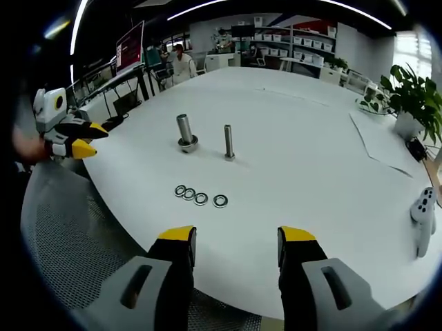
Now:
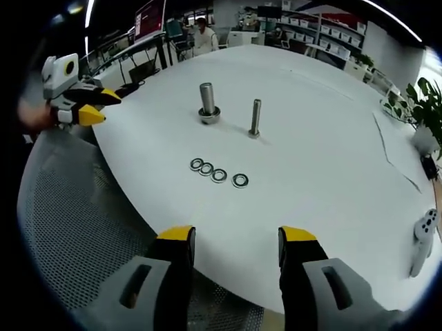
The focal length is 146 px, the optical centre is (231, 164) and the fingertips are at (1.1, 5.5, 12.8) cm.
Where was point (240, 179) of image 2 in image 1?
[220, 200]
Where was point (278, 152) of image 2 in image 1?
[255, 170]
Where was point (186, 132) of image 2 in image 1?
[168, 162]
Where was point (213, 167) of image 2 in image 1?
[195, 191]
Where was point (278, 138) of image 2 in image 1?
[254, 157]
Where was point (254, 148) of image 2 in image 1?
[232, 170]
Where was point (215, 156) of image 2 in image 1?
[196, 182]
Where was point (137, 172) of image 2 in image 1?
[128, 201]
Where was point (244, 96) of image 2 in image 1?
[219, 122]
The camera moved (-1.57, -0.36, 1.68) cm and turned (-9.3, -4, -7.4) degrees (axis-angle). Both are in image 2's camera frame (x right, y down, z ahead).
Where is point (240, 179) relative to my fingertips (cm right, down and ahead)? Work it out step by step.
Same point in image 1: (220, 200)
Lens distortion: small
Corrected for the turn = (220, 200) rotated by (9.3, 4, 7.4) degrees = (227, 175)
Shift in x = 227 − 240 = -13 px
Pixels from centre = 227 − 231 = -4 px
Depth = (focal length × move right − pixels from centre × move ahead) ÷ shift = (146 × (-1.57) − (-4) × 1.68) ÷ (-13) = (-229.22 − (-6.72)) ÷ (-13) = -222.5 ÷ (-13) = 17.1 cm
Right of the camera = (x − centre x) × depth ÷ focal length = (240 − 231) × 17.1 ÷ 146 = 1.1 cm
Down from the camera = (y − centre y) × depth ÷ focal length = (179 − 164) × 17.1 ÷ 146 = 1.8 cm
From the fingertips = (right, down, depth) − fingertips = (1.1, 1.8, 17.1) − (1.1, 5.5, 12.8) = (0.0, -3.7, 4.3) cm
Between the fingers? no
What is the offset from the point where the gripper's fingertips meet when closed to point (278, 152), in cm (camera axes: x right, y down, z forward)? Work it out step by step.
Same point in image 1: (255, 170)
Lens distortion: too large to triangulate
Estimated depth ≈ 20.0 cm
Right of the camera ≈ 6.6 cm
Down from the camera ≈ -1.8 cm
From the fingertips = (right, down, depth) − fingertips = (6.6, -1.8, 20.0) − (1.1, 5.5, 12.8) = (5.5, -7.3, 7.2) cm
Between the fingers? no
